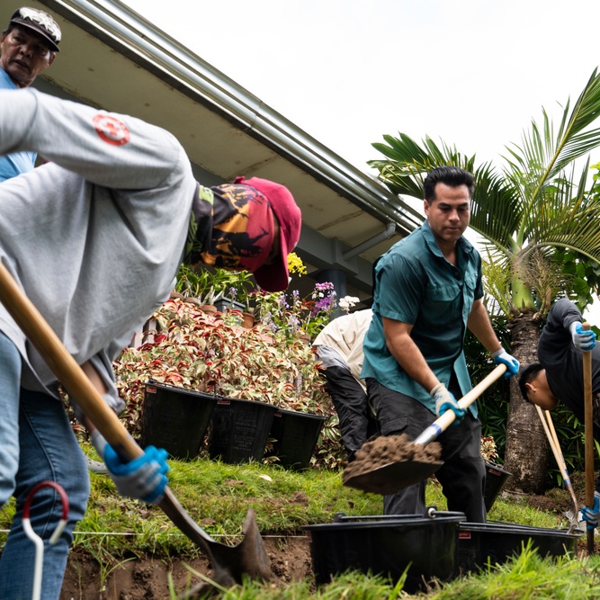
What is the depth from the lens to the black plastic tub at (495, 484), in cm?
539.1
